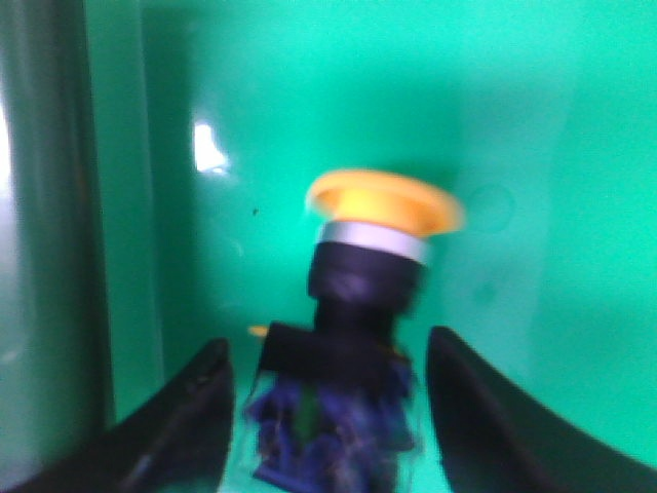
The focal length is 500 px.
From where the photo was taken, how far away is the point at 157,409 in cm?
8.5

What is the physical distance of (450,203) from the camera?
156mm

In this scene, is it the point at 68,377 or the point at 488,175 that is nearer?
the point at 68,377

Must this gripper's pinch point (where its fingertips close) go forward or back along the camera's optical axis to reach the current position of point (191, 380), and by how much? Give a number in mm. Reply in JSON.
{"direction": "back", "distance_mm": 18}

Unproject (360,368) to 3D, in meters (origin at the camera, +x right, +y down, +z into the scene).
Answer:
(0.006, 0.028, 0.106)

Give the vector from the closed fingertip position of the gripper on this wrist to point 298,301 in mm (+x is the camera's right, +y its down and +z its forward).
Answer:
(-12, -11, 42)

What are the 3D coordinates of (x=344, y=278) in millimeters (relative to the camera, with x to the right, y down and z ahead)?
(3, 10, 112)

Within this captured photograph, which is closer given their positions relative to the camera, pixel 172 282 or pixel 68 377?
pixel 68 377

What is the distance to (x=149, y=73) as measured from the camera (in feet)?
0.47

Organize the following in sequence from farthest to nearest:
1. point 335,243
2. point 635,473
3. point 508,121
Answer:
point 508,121 > point 335,243 > point 635,473

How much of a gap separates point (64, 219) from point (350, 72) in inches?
3.51

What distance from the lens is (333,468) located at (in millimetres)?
103

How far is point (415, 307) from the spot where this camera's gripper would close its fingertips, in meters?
0.05

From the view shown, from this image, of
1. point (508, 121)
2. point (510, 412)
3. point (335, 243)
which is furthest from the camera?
point (508, 121)

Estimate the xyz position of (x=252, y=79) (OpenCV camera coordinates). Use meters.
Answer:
(-0.023, -0.046, 0.147)

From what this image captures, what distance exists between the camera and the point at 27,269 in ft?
0.30

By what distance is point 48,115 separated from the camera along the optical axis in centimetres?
9.3

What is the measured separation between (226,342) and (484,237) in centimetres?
8.5

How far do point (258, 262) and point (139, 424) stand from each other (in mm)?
80

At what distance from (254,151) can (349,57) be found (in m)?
0.04

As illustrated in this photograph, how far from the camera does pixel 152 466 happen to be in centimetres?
8.0

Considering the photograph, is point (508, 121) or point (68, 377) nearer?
point (68, 377)

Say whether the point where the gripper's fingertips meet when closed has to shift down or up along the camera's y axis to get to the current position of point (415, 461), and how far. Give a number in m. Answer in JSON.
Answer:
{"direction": "down", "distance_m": 0.042}

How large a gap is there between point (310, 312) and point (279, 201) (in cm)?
3.7

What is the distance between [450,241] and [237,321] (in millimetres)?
71

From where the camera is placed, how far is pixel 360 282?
0.365 feet

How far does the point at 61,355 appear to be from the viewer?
0.10 metres
